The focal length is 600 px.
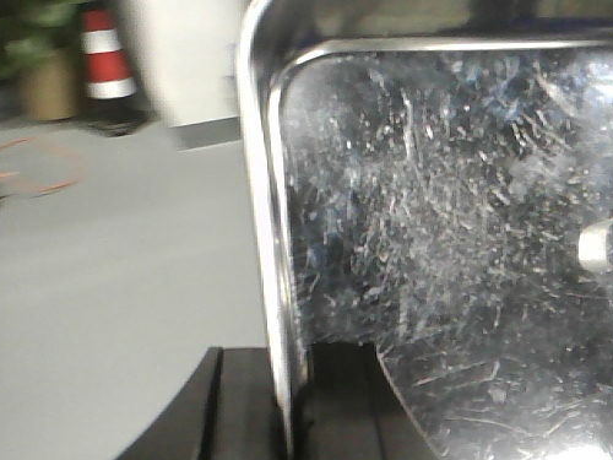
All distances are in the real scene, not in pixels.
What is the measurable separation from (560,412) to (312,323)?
0.068 meters

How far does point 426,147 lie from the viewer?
0.502 feet

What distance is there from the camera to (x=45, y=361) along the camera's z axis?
1180 millimetres

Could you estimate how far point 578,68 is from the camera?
0.571 feet

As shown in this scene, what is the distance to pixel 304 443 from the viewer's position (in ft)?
0.300

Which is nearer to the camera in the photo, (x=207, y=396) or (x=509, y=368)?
(x=207, y=396)

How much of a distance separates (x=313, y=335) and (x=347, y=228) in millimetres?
30

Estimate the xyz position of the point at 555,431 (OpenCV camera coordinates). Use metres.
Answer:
(0.063, 0.051, 0.160)

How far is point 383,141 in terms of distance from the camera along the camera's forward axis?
15.1 cm

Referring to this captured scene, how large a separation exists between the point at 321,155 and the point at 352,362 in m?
0.063

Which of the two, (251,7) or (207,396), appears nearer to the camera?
(207,396)

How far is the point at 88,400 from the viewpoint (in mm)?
1240

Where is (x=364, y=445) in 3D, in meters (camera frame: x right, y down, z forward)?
(0.008, 0.030, 0.085)

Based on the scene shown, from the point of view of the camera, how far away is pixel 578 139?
0.166 metres

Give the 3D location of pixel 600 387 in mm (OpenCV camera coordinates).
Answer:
(77, 41, 166)

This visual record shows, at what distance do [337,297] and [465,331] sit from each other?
0.109 feet

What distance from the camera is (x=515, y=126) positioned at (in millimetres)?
160

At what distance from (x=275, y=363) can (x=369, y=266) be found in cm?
5.3

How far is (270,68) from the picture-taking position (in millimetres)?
154

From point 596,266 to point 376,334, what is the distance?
0.065m

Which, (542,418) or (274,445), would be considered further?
(542,418)
